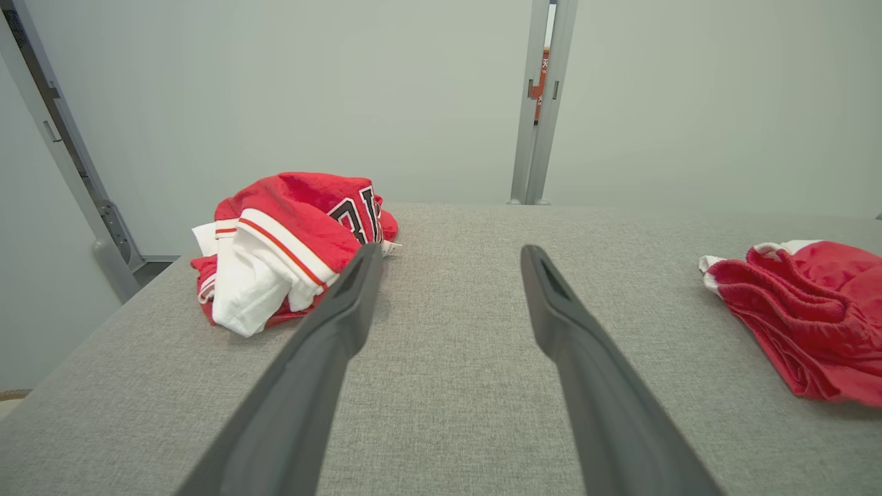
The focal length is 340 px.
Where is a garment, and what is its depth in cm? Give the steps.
Location: (286, 235)
Endpoints: (198, 297), (373, 190)
Span in pixels = sqrt((373 - 198)^2 + (297 - 190)^2) = 205 px
True span: about 16.0 cm
Depth = focal length * true span / span in pixels = 340 * 16.0 / 205 = 26.5 cm
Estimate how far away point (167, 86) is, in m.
0.660
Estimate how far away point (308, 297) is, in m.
0.235
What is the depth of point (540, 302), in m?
0.087
